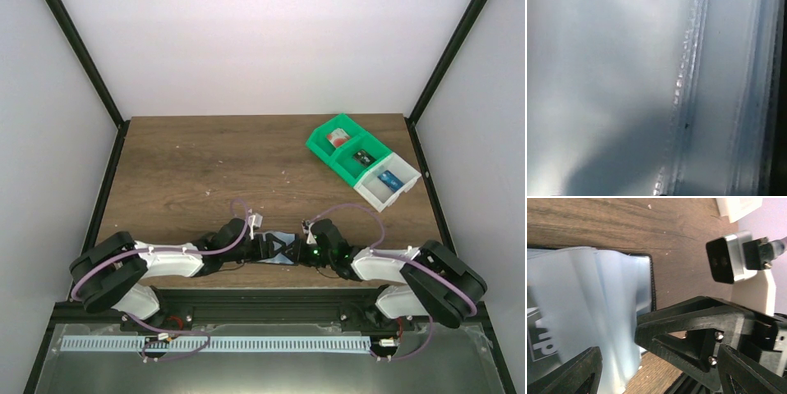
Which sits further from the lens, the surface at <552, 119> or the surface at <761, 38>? The surface at <552, 119> is deeper.
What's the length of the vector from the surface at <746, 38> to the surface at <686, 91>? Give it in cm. My estimate is 1.6 cm.
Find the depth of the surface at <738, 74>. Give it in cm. The surface at <738, 74> sits about 7.7 cm away.
